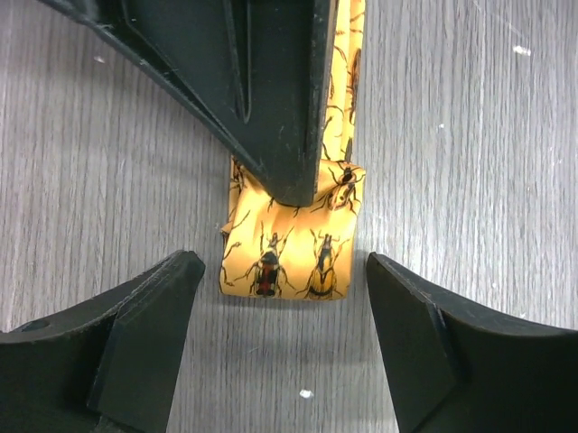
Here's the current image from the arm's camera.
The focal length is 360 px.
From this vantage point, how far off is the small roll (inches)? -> 5.1 inches
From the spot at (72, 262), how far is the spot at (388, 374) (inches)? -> 5.3 inches
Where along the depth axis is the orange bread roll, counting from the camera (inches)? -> not found
